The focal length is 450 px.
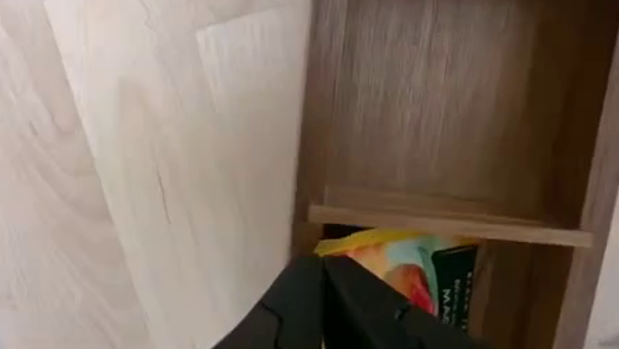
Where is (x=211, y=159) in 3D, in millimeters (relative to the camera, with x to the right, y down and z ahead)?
(-35, -5, 159)

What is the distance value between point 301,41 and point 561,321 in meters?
0.124

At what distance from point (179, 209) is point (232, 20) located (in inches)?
2.73

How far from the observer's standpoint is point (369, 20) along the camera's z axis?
0.488ft

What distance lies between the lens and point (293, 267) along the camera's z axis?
0.301 ft

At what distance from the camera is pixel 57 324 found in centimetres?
16.6

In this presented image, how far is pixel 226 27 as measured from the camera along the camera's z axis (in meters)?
0.153

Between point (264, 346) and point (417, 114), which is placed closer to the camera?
point (264, 346)

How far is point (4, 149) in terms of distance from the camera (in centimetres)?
15.6

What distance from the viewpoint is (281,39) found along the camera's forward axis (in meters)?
0.155

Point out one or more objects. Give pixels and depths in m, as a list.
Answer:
- yellow-orange sachet (419, 276): 0.145 m
- divider (454, 225): 0.135 m

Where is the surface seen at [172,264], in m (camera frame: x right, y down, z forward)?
(-0.052, 0.034, 0.164)

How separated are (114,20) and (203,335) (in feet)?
0.394

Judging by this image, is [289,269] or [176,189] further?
[176,189]

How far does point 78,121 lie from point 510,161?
0.151 m

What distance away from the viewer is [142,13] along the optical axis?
15.2cm

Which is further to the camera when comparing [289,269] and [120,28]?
[120,28]

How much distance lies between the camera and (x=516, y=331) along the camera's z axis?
0.152m
